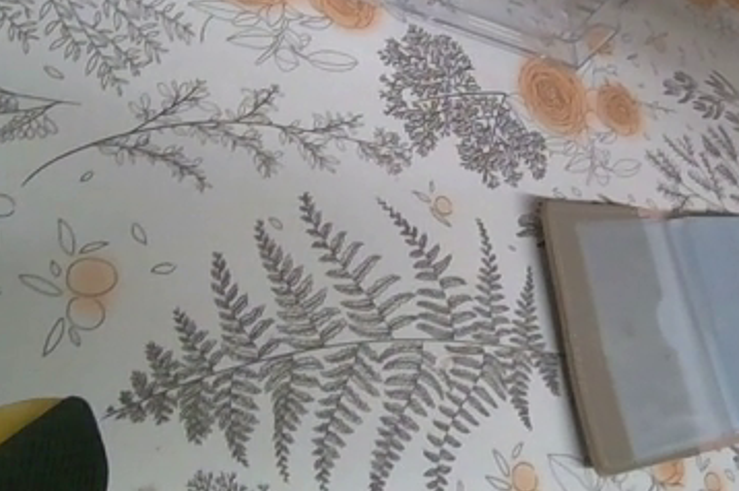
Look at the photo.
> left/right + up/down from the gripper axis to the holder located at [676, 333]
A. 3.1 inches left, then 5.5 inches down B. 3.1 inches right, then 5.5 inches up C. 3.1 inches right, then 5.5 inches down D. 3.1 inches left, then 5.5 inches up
C. 3.1 inches right, then 5.5 inches down
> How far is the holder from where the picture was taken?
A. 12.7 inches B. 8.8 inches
A. 12.7 inches
